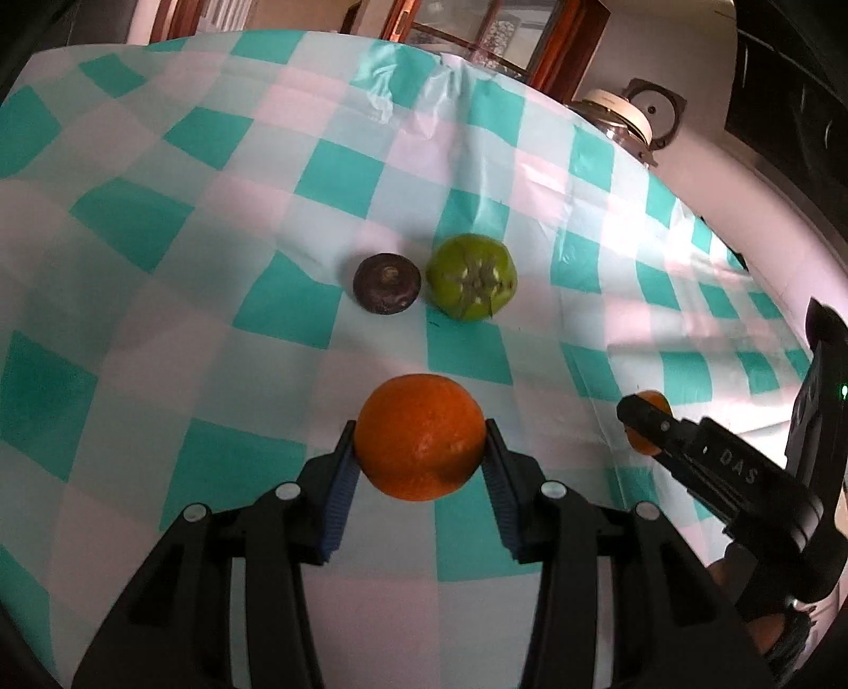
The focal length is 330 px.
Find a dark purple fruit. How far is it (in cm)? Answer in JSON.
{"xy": [386, 290], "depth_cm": 19.1}
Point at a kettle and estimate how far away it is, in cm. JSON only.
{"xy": [617, 114], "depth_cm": 60.0}
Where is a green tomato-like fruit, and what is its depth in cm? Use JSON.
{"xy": [471, 276], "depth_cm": 19.6}
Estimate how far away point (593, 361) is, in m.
0.24
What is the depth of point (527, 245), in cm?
26.3
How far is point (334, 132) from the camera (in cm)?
20.5
